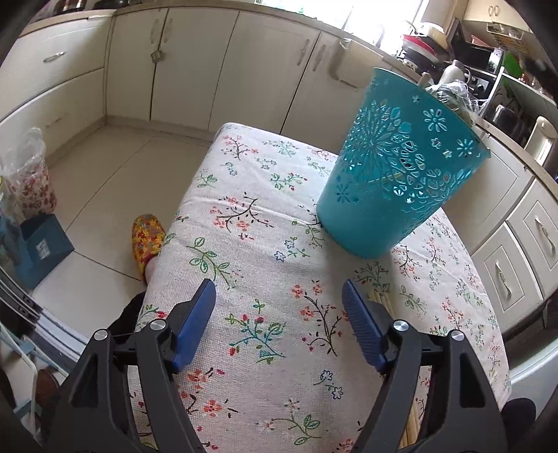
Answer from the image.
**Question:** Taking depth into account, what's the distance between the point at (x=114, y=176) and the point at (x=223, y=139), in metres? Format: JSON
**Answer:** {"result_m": 0.759}

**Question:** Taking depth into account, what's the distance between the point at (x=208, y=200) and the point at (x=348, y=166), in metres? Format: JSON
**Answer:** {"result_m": 0.125}

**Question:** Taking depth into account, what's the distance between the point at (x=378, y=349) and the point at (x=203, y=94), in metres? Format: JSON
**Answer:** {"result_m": 1.112}

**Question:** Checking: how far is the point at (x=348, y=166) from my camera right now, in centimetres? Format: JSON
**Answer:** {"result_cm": 17.3}

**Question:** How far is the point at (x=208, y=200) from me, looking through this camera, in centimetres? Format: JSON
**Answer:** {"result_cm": 18.0}

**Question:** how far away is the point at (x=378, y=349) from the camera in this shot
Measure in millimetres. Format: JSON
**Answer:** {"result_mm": 65}

